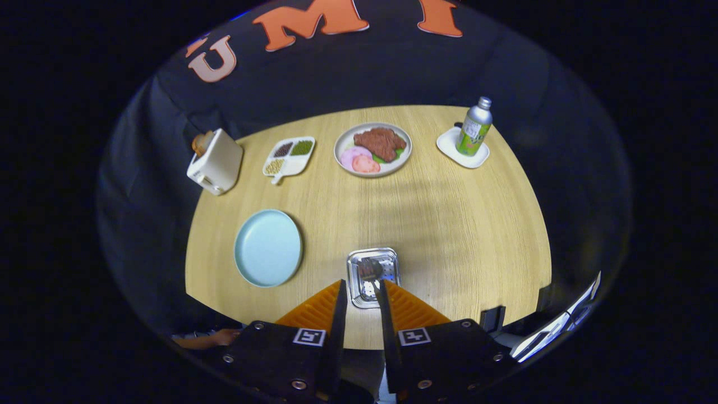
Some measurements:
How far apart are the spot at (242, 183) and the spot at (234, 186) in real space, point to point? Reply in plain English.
approx 4.2 cm
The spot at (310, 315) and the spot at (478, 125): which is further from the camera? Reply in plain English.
Probably the spot at (478, 125).
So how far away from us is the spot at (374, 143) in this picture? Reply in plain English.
Looks like 46.1 cm.
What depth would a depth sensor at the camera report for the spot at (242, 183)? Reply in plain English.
Looks like 53.2 cm.
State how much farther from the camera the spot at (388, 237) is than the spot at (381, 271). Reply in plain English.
The gap is 5.1 cm.
